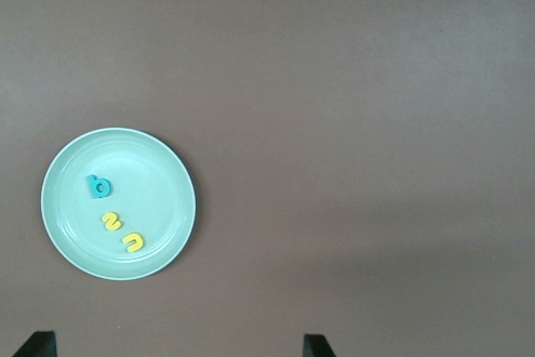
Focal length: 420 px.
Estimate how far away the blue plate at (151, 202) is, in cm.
53.7
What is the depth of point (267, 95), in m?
0.541
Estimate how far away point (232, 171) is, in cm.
55.5
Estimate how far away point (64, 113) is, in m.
0.543
